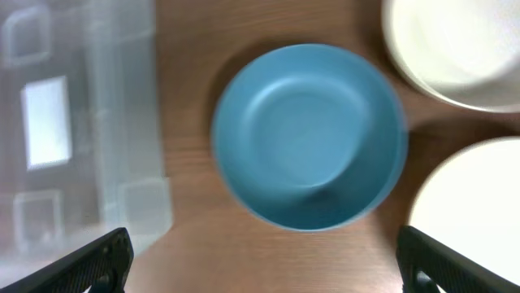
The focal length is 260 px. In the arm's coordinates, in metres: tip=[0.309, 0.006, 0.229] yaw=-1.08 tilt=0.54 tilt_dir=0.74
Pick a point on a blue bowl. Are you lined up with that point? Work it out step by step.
Blue bowl: at (309, 134)
Spot straight below the gripper: (286, 191)
Gap right in the picture ≈ 0.029 m
Gap up in the picture ≈ 0.069 m
Picture right, in the arm's axes = (cos(yaw), sin(yaw)) = (cos(-1.08), sin(-1.08)) = (0.471, -0.882)
Picture up, in the arm's axes = (-sin(yaw), cos(yaw)) = (0.882, 0.471)
Move = gap right × picture right + gap up × picture up = 0.029 × (0.471, -0.882) + 0.069 × (0.882, 0.471) = (0.075, 0.007) m
New position = tip + move = (0.309, 0.006) + (0.075, 0.007) = (0.384, 0.013) m
Distance to move = √(0.075² + 0.007²) = 0.075 m
Lined up (within 0.02 m)? 0.075 ≥ 0.02, so no
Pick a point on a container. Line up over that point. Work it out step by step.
Container: at (85, 186)
Spot straight below the gripper: (286, 191)
Gap right in the picture ≈ -0.286 m
Gap up in the picture ≈ 0.001 m
Picture right, in the arm's axes = (cos(yaw), sin(yaw)) = (cos(-1.08), sin(-1.08)) = (0.471, -0.882)
Picture up, in the arm's axes = (-sin(yaw), cos(yaw)) = (0.882, 0.471)
Move = gap right × picture right + gap up × picture up = -0.286 × (0.471, -0.882) + 0.001 × (0.882, 0.471) = (-0.134, 0.253) m
New position = tip + move = (0.309, 0.006) + (-0.134, 0.253) = (0.175, 0.259) m
Distance to move = √((-0.134)² + 0.253²) = 0.286 m
Lined up before the move (within 0.02 m)? 0.286 ≥ 0.02, so no
